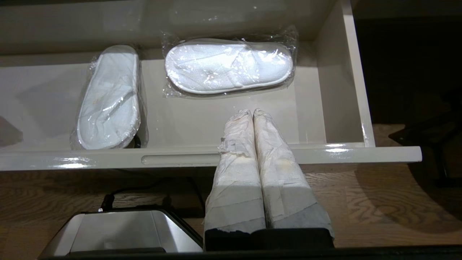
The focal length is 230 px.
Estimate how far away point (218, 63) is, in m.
0.506
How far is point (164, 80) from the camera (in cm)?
54.6
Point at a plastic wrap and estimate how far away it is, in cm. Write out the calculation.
Location: (218, 65)
Edges: (165, 66), (295, 59)
Apparent span = sqrt((295 - 165)^2 + (66 - 59)^2) = 130 px
True span: about 28.8 cm
Depth = focal length * true span / apparent span = 230 * 28.8 / 130 = 51.0 cm
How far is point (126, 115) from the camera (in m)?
0.452
